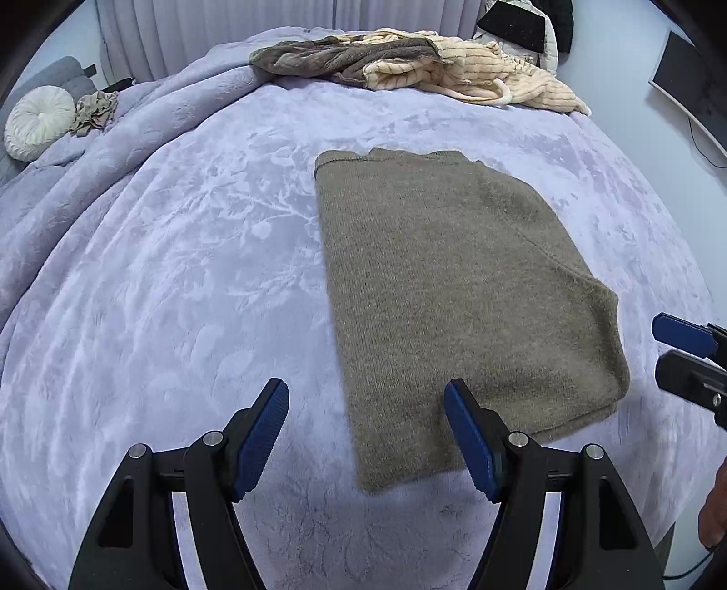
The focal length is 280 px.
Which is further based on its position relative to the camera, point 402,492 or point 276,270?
point 276,270

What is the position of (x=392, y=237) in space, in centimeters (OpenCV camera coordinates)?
(1.7, -4.8, 17.9)

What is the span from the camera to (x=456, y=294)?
0.513 feet

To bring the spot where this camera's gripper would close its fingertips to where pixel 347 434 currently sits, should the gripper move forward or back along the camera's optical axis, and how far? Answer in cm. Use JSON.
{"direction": "forward", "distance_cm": 2.7}

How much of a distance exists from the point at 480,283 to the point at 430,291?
33mm

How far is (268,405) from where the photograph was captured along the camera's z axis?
0.094m

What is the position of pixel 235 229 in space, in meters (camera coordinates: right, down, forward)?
(-0.121, -0.074, 0.232)

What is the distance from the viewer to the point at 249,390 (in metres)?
0.170

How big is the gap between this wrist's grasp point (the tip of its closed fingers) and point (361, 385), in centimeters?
0.6

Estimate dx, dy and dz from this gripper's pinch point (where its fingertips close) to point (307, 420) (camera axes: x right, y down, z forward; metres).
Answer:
(-0.035, 0.033, 0.030)

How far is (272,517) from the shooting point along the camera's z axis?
12.9 centimetres

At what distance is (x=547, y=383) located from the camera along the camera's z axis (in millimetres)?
128

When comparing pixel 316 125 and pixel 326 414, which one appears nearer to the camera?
pixel 326 414

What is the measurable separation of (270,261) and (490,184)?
0.201m

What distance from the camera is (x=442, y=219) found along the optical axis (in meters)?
0.189

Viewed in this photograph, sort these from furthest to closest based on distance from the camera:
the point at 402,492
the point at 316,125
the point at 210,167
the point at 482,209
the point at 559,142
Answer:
the point at 559,142
the point at 316,125
the point at 210,167
the point at 482,209
the point at 402,492

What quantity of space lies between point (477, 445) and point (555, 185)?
14.34 inches

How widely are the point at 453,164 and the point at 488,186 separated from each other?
0.143 ft

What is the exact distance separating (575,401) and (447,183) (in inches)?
7.52

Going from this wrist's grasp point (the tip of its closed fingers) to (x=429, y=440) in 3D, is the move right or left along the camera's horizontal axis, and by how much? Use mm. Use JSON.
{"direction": "right", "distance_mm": 31}

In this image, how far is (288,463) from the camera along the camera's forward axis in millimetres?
146

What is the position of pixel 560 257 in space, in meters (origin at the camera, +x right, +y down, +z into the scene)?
(0.147, -0.040, 0.173)

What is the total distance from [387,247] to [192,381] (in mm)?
165

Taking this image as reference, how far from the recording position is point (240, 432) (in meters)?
0.075

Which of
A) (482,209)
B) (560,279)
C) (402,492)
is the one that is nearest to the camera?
(402,492)

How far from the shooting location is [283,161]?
27.0cm

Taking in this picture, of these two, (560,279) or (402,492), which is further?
(560,279)
